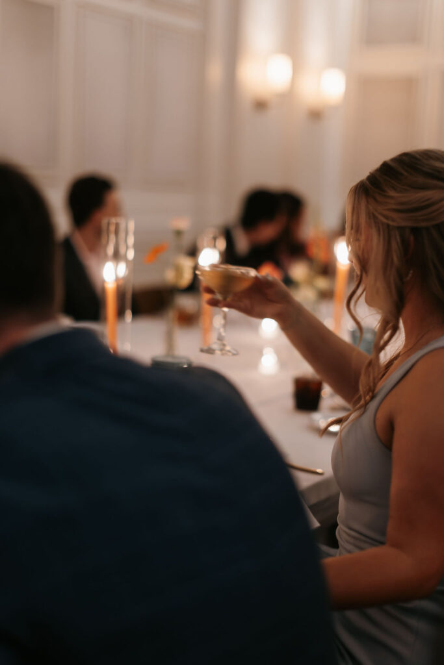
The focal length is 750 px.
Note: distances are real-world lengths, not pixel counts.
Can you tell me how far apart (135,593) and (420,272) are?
2.57ft

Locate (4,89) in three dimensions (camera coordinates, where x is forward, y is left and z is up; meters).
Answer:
(4.21, 1.22, 1.36)

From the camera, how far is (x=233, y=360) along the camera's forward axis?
2.71 m

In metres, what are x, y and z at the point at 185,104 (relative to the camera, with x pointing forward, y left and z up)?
(5.46, 0.27, 1.66)

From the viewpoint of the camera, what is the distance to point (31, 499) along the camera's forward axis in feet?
1.86

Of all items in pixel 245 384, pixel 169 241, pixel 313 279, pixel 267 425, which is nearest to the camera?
pixel 267 425

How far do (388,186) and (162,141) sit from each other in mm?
4398

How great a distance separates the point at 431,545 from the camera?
3.38 ft

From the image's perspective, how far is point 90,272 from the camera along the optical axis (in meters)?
3.45

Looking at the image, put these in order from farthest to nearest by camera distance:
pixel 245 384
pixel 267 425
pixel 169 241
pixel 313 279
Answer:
pixel 169 241, pixel 313 279, pixel 245 384, pixel 267 425

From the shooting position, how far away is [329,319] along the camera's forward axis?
3.53m

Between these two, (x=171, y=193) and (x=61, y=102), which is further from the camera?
(x=171, y=193)

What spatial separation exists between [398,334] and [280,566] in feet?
2.57

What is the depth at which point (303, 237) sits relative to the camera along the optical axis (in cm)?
650

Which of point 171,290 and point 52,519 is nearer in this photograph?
point 52,519

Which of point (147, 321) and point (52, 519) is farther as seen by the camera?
point (147, 321)

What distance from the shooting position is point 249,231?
4684 millimetres

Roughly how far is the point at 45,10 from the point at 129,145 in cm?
102

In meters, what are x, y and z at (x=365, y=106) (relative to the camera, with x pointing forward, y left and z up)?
(7.00, -1.34, 2.11)

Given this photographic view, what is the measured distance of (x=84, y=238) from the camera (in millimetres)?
3598

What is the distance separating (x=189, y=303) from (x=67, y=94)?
6.37 ft

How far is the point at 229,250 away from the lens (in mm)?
4703

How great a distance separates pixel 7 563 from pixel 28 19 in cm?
435
